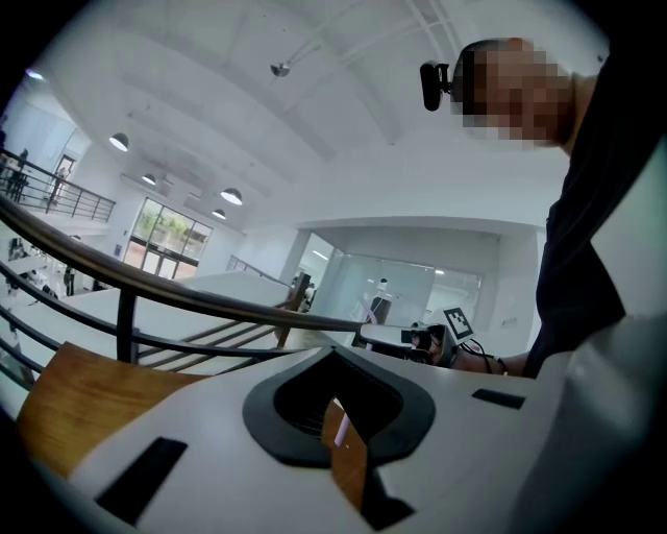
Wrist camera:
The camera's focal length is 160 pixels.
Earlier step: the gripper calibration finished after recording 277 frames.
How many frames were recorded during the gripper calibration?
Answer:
277 frames
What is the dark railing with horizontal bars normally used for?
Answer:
It keeps people from falling over the edge.
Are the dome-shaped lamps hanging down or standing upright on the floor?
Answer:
The dome-shaped lamps are hanging down from above.
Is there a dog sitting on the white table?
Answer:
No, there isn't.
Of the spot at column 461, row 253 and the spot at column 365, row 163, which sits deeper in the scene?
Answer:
spot at column 461, row 253
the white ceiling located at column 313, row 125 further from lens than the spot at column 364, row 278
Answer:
nope
